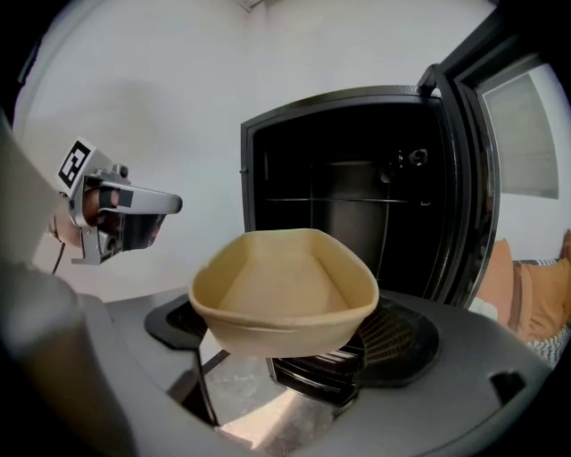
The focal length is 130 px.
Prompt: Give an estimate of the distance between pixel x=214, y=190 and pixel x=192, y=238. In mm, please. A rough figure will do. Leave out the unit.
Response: 226

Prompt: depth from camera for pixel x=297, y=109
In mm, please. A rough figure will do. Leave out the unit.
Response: 189

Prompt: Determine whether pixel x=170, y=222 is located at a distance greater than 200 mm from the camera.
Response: yep

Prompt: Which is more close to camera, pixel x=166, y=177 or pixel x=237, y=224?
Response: pixel x=166, y=177

